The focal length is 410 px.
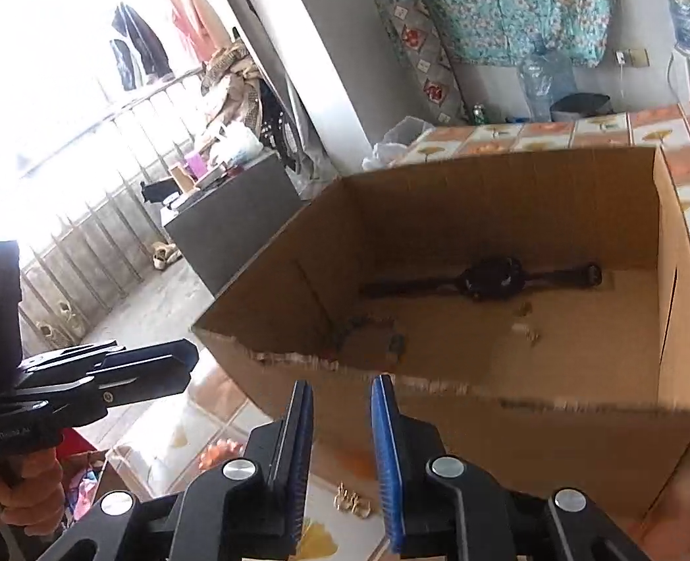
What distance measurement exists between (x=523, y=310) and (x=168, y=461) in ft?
1.14

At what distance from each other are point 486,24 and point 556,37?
0.35m

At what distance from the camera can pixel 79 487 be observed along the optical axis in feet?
2.88

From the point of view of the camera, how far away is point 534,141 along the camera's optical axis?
0.56 m

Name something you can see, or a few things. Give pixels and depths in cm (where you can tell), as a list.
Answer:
- open cardboard box (679, 360): 13.7 cm
- beaded bracelet (370, 337)
- black wristwatch (488, 277): 33.5 cm

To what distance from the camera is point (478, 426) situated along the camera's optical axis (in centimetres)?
15.6

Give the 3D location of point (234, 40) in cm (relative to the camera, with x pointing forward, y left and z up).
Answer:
(192.8, 61.2, 135.4)

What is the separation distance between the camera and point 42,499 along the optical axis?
0.535ft

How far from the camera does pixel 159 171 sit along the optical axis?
245.8 cm

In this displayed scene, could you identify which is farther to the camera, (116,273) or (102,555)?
(116,273)

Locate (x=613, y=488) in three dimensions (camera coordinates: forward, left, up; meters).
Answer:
(0.138, -0.125, -0.095)

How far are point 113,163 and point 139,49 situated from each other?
2.543ft

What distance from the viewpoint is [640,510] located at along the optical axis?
0.14 meters

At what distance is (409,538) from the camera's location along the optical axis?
6.5cm

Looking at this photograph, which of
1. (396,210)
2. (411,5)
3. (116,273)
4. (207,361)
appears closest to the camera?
(396,210)

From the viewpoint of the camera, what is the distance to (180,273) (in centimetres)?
216.5

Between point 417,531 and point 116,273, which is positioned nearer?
point 417,531

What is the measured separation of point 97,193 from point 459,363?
8.438ft
